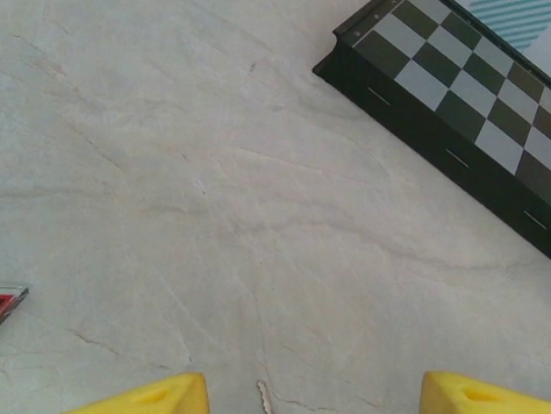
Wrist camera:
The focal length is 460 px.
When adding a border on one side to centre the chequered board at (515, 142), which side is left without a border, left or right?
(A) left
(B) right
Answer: A
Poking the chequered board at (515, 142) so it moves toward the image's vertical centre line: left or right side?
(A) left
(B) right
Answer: B
